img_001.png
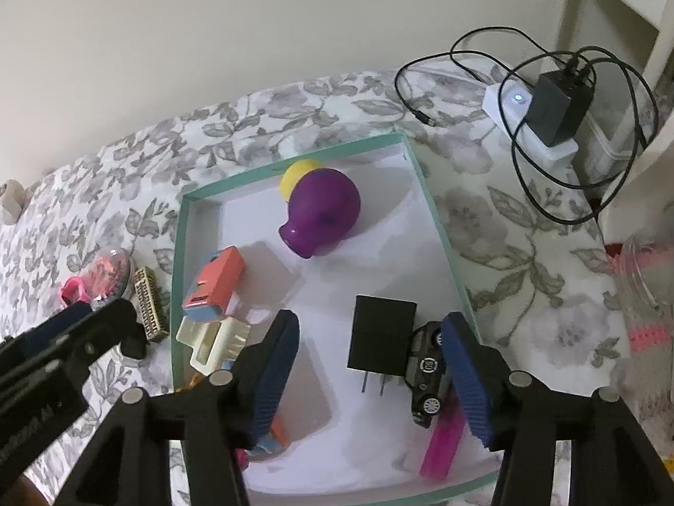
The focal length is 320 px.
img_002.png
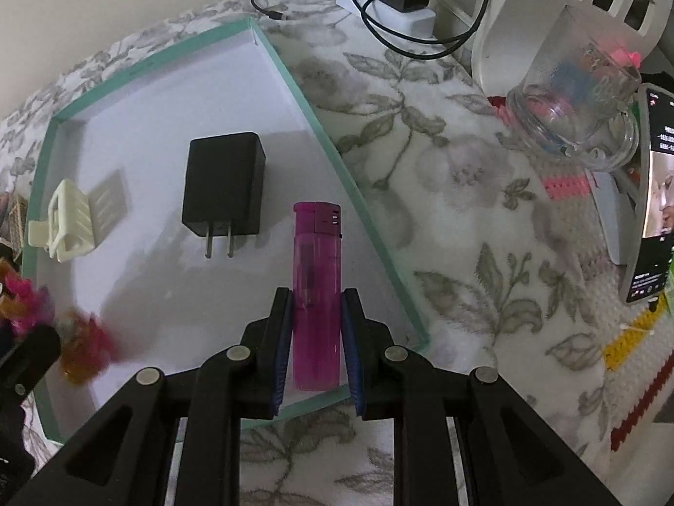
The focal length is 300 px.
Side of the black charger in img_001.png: right.
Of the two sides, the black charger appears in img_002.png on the left.
